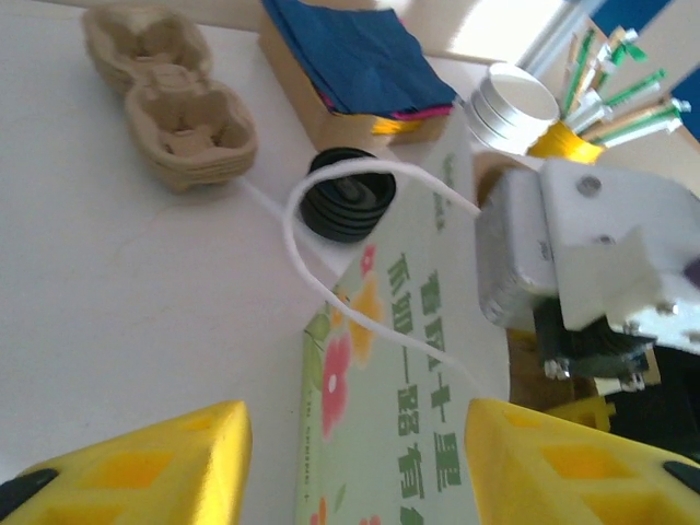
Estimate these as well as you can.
<question>Pick the nearer of the round black ridged lid seen at x=350, y=197 and the point at x=23, y=292.
A. the round black ridged lid seen at x=350, y=197 B. the point at x=23, y=292</question>
<answer>B. the point at x=23, y=292</answer>
<question>What distance separates the point at x=90, y=482 from the camera?
A. 6 cm B. 30 cm C. 14 cm D. 3 cm</question>
<answer>A. 6 cm</answer>
<question>Which one is closer up, the point at x=602, y=146 or the point at x=492, y=420?
A. the point at x=602, y=146 B. the point at x=492, y=420</question>
<answer>B. the point at x=492, y=420</answer>
<question>So how far away from us is the point at x=359, y=485 in this picture?
A. 22 cm B. 84 cm C. 164 cm D. 43 cm</question>
<answer>A. 22 cm</answer>
